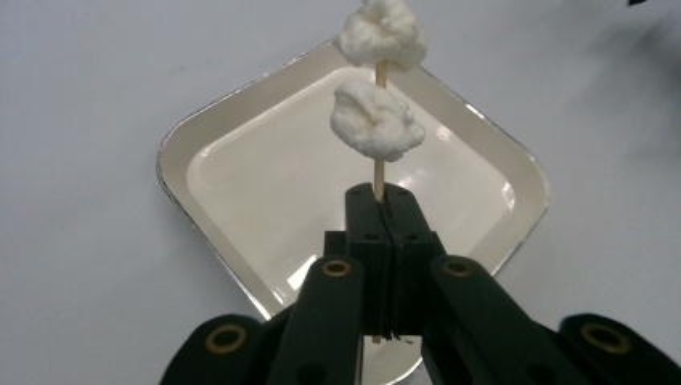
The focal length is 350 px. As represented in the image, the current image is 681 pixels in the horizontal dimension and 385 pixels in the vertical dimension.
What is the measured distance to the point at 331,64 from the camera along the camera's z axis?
211 millimetres

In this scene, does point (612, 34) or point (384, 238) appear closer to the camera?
point (384, 238)

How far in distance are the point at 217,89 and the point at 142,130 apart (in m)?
0.047

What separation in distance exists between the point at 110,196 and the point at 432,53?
8.32 inches

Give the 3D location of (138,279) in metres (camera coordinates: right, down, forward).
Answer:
(-0.085, 0.037, 0.146)

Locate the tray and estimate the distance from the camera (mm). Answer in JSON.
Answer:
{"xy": [241, 172], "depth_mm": 174}

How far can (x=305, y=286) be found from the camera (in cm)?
6.7

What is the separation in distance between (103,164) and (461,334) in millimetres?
181

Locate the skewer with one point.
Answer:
(379, 172)

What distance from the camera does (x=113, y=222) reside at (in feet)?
0.514

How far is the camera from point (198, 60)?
0.210 meters

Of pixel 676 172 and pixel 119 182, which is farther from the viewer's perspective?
pixel 676 172

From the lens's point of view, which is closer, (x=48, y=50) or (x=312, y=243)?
(x=312, y=243)

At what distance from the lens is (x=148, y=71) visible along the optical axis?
202 mm

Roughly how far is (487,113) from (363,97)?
0.157 metres

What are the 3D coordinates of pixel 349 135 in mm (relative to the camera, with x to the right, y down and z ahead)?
(3, -15, 90)

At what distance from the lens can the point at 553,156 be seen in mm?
205

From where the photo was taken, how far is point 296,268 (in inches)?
6.08

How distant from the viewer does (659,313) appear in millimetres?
165
